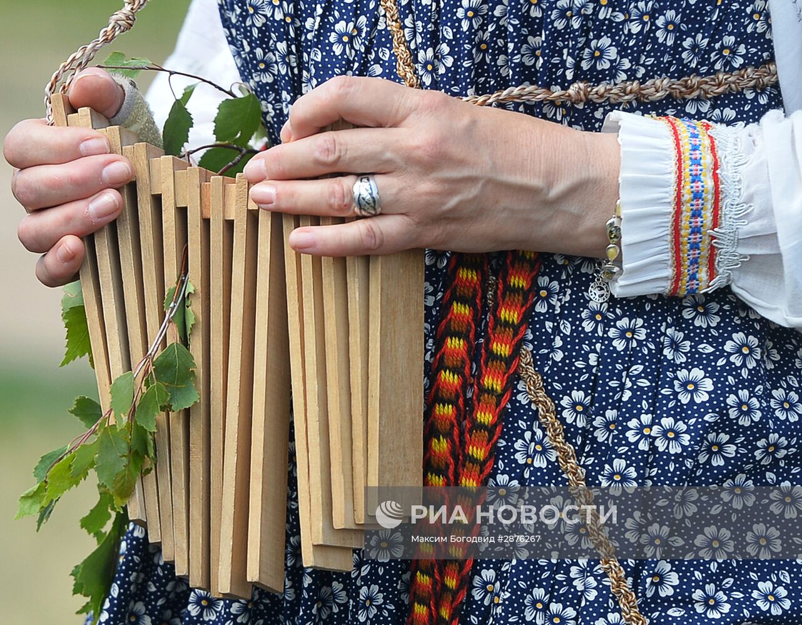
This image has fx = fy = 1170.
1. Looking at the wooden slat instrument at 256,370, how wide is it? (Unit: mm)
156 mm.
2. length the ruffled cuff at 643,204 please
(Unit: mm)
83 mm.
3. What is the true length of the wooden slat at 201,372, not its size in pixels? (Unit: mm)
197 mm.
